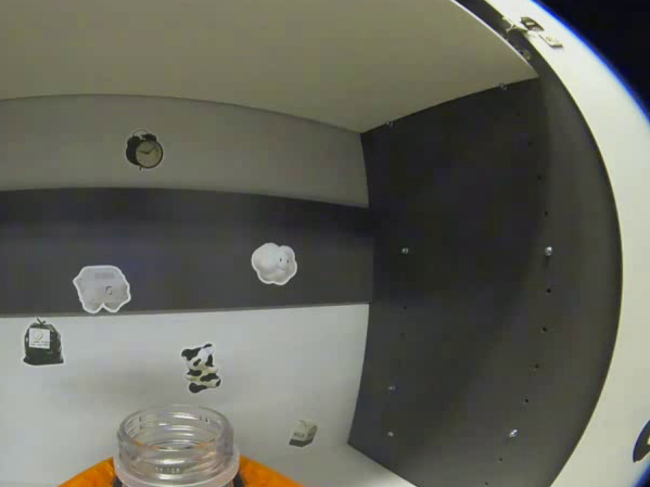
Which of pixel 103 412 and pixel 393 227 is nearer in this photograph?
pixel 103 412

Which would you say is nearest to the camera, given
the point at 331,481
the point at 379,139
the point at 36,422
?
the point at 36,422

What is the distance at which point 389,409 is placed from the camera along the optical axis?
326mm

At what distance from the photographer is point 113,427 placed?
19.8cm

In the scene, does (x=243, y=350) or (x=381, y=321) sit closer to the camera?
(x=243, y=350)

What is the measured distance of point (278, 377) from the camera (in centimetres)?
29.4

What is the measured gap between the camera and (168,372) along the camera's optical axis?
9.14 inches

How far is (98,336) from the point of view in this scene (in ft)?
0.66

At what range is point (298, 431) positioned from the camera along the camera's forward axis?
30.9 cm

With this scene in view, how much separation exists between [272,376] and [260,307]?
7.5 cm

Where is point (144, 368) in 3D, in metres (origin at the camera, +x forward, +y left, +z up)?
(0.221, 0.133, -0.108)

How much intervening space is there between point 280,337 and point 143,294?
0.13 metres

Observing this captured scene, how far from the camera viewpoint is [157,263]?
0.777 feet

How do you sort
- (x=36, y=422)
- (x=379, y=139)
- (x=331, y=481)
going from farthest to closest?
(x=379, y=139) > (x=331, y=481) > (x=36, y=422)

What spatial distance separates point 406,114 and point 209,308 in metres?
0.29

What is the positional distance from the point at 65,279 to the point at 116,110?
0.17m

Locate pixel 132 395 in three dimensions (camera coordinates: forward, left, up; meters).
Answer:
(0.212, 0.142, -0.134)

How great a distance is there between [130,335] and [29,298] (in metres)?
0.08

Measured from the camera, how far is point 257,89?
0.910 ft

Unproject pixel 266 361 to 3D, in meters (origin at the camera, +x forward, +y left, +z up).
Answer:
(0.287, 0.048, -0.117)

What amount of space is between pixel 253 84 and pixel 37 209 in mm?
209

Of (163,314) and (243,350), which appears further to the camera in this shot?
(243,350)

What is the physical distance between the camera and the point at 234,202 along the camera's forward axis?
28.2 centimetres
